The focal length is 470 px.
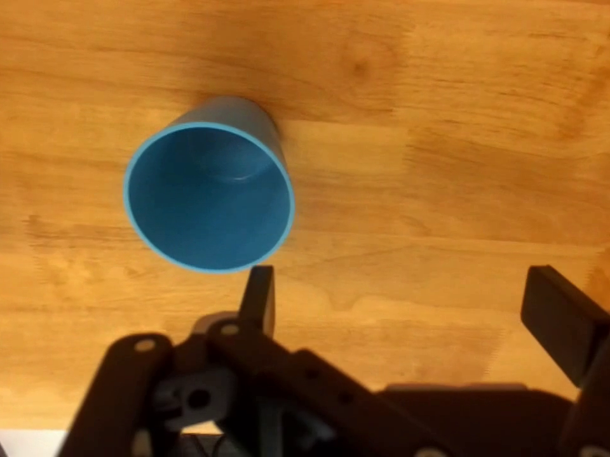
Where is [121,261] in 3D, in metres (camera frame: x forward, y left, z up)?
(0.334, 0.130, -0.023)

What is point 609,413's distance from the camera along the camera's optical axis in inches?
3.02

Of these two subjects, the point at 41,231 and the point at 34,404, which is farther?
the point at 34,404

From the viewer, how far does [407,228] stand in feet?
1.052

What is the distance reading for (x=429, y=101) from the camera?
0.276 meters

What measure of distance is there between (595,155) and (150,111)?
278 mm

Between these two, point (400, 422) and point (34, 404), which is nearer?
point (400, 422)

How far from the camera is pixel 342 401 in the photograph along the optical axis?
8.3 centimetres

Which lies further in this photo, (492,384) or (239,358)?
(492,384)

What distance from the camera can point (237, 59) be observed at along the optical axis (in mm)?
263

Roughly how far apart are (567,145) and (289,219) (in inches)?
7.64

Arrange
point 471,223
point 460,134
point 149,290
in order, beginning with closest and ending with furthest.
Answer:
point 460,134, point 471,223, point 149,290

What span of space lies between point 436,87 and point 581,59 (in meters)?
0.083

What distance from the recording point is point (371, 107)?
277 mm

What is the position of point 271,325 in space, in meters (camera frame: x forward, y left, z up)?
(0.144, 0.010, -0.030)

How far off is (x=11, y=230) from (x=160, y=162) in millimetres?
150

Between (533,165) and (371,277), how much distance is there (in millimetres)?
133

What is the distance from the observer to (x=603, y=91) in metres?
0.273

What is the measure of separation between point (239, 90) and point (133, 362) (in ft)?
0.665

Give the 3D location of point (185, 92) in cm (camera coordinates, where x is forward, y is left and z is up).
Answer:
(27.3, 6.9, 7.9)

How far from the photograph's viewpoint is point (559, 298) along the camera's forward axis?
0.450ft

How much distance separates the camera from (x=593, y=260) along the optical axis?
1.103ft

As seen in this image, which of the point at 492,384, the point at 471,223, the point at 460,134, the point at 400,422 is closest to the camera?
the point at 400,422
